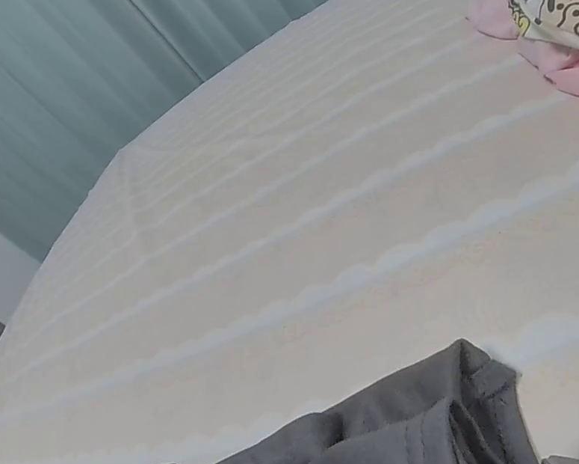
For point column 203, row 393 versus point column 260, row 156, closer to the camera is point column 203, row 393.
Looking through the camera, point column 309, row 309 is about 22.4 centimetres away.
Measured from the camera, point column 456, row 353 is 13.4 centimetres away.
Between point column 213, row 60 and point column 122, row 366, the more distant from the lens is point column 213, row 60.
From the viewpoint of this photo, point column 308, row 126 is 41.3 centimetres away.
